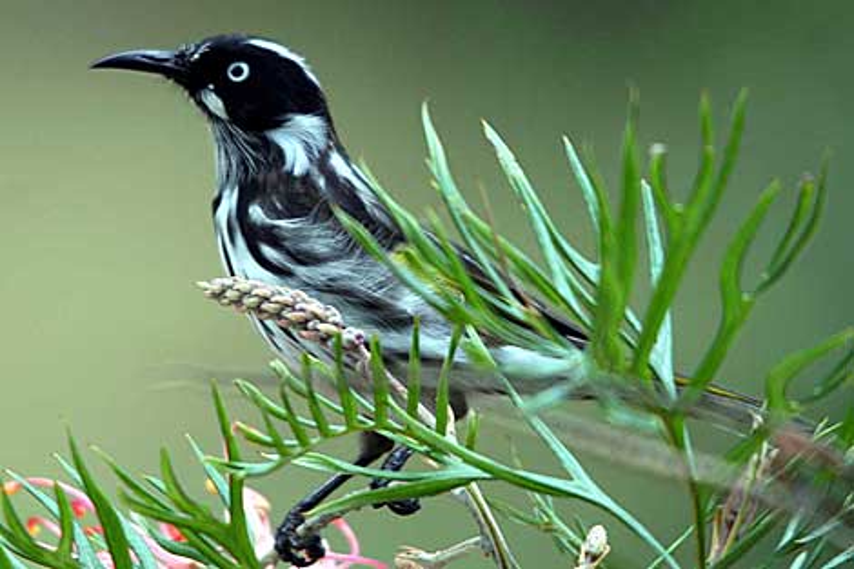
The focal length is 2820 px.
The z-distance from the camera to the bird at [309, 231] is 48.9 cm.
